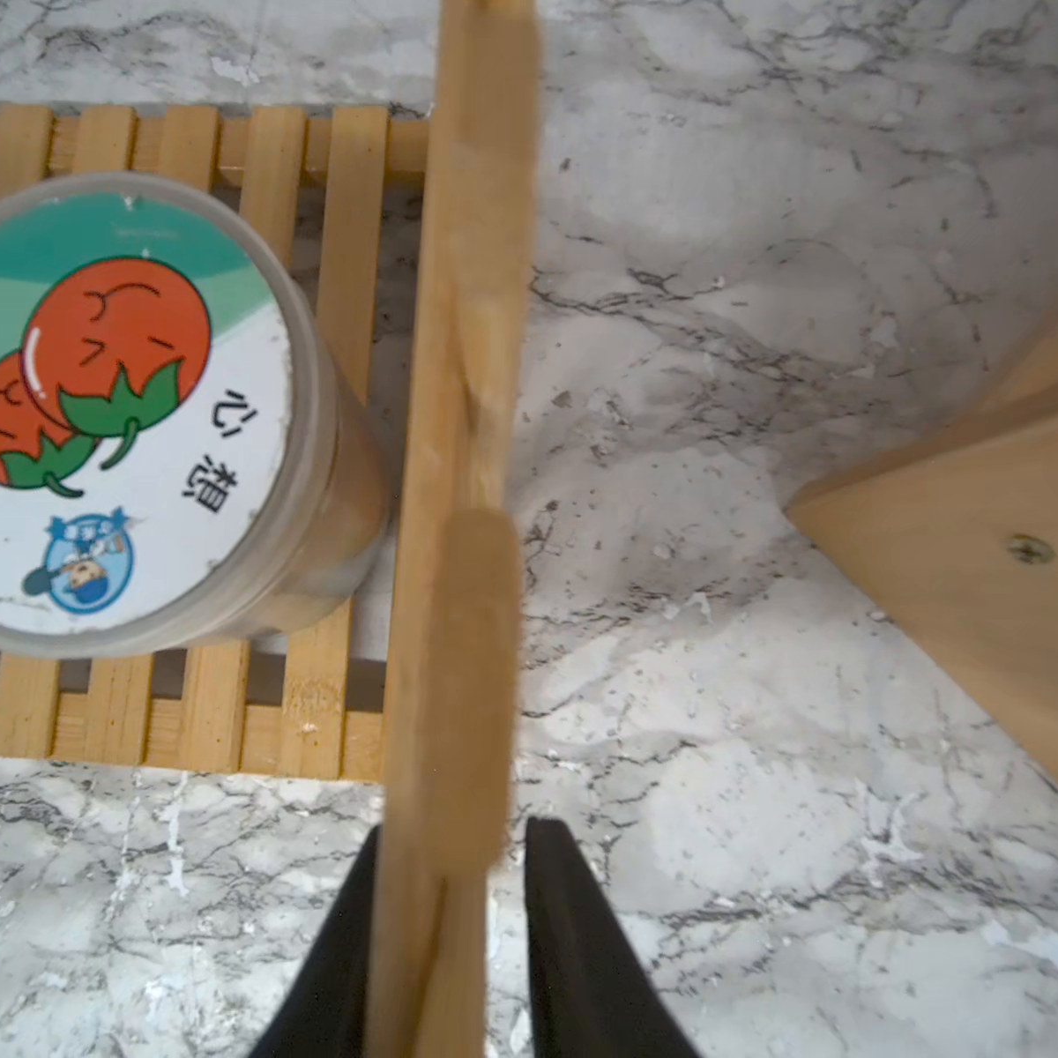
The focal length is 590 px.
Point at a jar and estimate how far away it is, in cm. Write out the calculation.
Location: (128, 482)
Endpoints: (79, 175), (150, 650)
Size in pixels = sqrt((150 - 79)^2 + (650 - 175)^2) = 480 px
Physical size: about 8.2 cm
Depth = focal length * physical size / size in pixels = 590 * 8.2 / 480 = 10.1 cm
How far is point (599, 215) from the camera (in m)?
0.219
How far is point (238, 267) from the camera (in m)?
0.104
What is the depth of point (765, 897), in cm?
18.7
